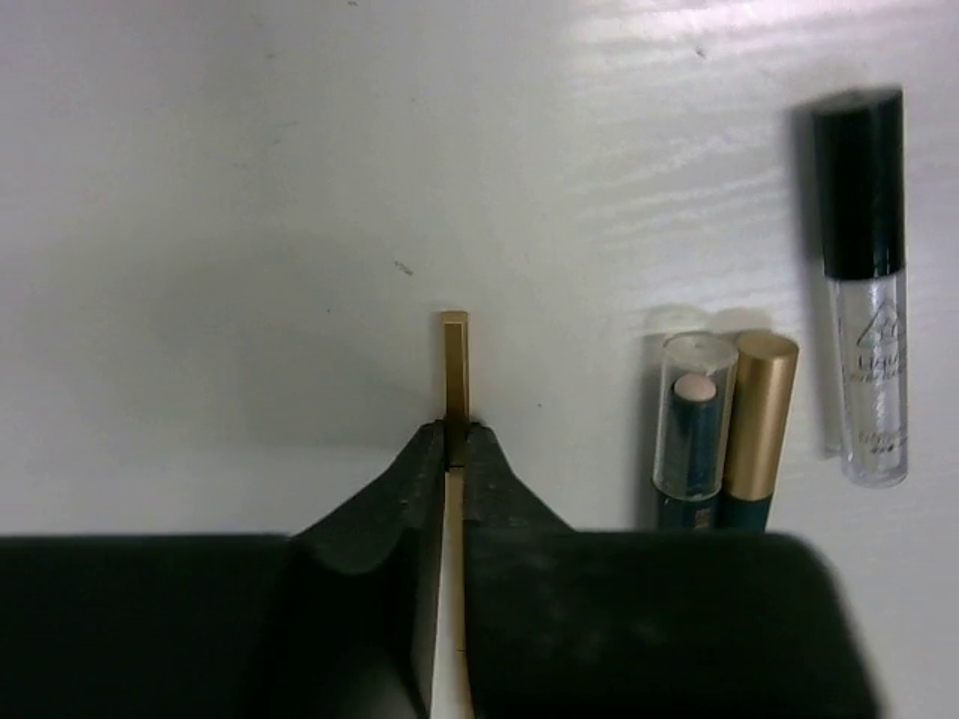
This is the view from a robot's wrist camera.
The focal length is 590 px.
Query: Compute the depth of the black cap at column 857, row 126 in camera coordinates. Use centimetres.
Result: 10.5 cm from the camera.
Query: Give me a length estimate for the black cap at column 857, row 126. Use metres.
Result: I'd say 0.036 m.
